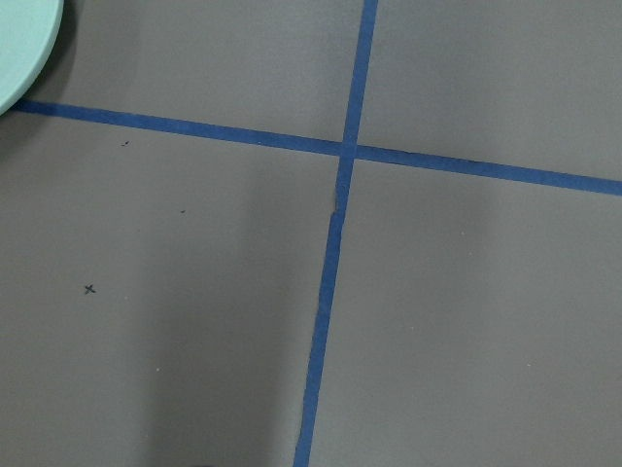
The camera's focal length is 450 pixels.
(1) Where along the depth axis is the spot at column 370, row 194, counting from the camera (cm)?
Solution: The spot at column 370, row 194 sits about 31.6 cm away.
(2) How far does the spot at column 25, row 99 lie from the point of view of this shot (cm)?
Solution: Estimated at 32.6 cm.
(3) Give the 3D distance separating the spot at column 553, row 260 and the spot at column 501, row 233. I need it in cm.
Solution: Straight line: 4.0 cm.
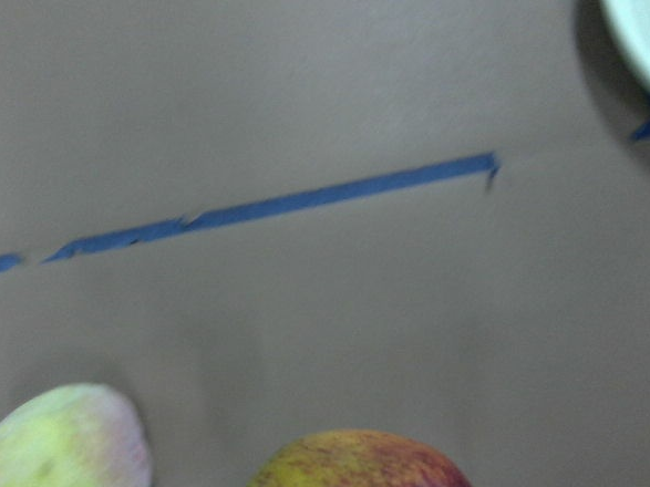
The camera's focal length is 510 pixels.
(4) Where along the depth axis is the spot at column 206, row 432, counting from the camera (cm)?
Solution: The spot at column 206, row 432 sits about 27.7 cm away.
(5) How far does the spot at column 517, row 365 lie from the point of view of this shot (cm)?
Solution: Estimated at 26.9 cm.
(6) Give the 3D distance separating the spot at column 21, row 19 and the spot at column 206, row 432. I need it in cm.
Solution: Straight line: 28.6 cm.
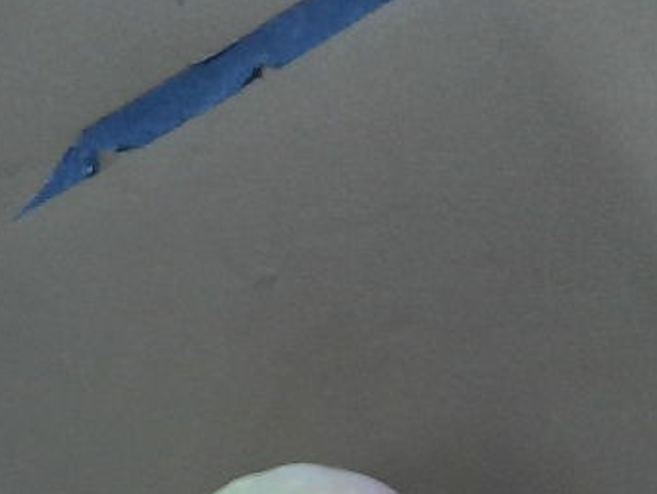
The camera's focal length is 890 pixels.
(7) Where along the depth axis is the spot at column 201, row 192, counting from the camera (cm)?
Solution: The spot at column 201, row 192 sits about 18.4 cm away.
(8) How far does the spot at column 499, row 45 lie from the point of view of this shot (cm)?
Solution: Estimated at 17.8 cm.
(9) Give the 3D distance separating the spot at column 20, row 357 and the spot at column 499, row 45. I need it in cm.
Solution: Straight line: 11.9 cm.
